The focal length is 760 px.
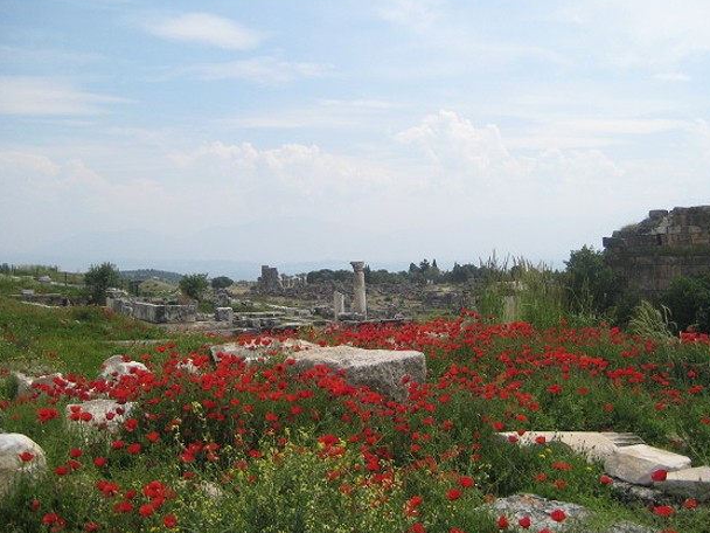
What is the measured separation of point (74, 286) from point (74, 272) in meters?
10.9

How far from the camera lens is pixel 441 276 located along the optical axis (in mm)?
55879

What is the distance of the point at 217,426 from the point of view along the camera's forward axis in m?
5.71

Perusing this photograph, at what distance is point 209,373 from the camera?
6303 mm

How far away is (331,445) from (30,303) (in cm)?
2266

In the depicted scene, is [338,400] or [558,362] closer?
[338,400]

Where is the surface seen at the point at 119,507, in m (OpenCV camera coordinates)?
(-1.29, 1.32, 4.22)

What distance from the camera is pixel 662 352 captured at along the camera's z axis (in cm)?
866

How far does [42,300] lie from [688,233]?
2187 centimetres

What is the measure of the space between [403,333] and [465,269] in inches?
1810

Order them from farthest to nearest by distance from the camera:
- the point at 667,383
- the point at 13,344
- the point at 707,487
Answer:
1. the point at 13,344
2. the point at 667,383
3. the point at 707,487

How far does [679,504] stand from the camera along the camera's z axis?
5.00m

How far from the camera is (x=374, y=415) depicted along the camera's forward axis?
20.4 ft

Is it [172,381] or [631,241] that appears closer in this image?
[172,381]

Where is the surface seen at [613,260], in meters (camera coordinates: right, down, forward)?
(6.47, -0.16, 19.02)

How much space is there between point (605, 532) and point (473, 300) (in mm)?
9944

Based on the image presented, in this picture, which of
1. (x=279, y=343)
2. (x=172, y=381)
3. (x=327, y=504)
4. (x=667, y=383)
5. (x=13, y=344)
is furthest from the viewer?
(x=13, y=344)

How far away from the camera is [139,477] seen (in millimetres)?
4912

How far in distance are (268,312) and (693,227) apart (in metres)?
15.9

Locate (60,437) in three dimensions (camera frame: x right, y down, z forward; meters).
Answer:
(-2.12, 1.23, 5.54)

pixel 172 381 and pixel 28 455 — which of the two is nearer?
pixel 28 455

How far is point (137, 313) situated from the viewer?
25910 mm

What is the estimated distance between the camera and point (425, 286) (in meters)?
46.9
